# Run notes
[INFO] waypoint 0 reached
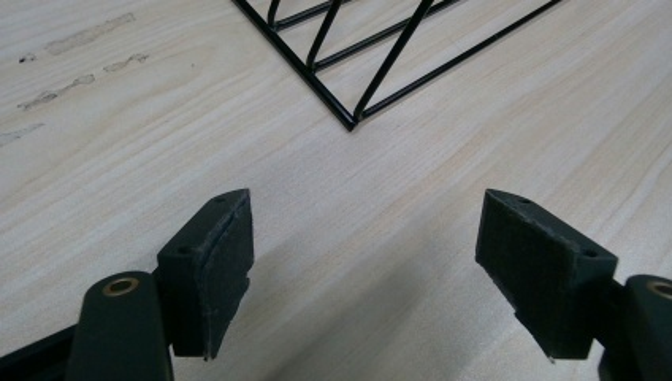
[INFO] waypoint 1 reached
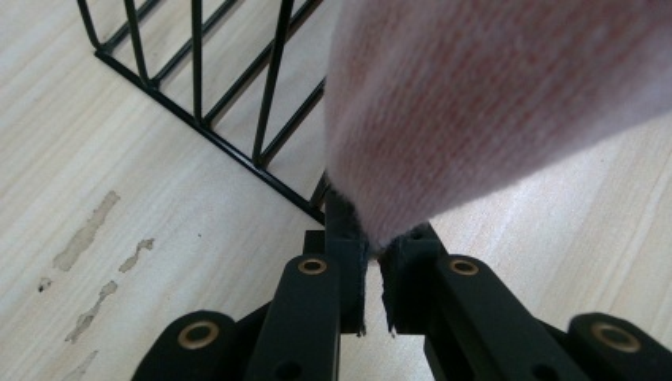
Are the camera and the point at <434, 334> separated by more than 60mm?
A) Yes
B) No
A) Yes
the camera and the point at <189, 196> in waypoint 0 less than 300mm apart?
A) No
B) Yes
B) Yes
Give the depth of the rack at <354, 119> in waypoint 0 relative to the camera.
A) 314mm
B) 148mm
B) 148mm
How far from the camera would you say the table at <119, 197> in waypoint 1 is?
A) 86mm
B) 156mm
B) 156mm
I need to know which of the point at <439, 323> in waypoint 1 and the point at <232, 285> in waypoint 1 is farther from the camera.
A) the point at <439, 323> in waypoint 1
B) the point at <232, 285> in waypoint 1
B) the point at <232, 285> in waypoint 1
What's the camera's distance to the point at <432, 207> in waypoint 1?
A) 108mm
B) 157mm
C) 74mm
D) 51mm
C) 74mm
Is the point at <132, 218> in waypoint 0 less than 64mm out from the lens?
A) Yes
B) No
B) No
